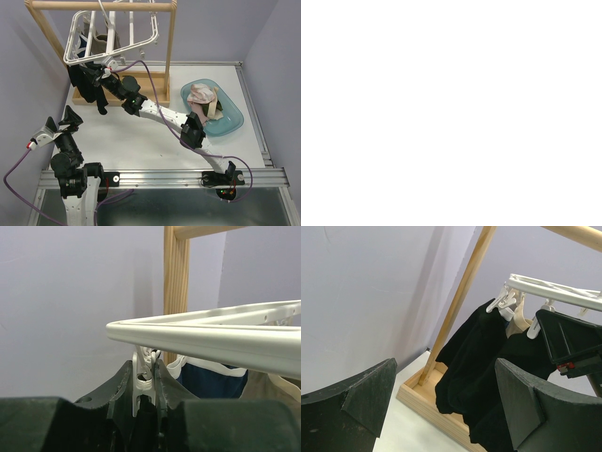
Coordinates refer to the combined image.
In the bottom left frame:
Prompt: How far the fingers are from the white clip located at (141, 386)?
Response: 1.8cm

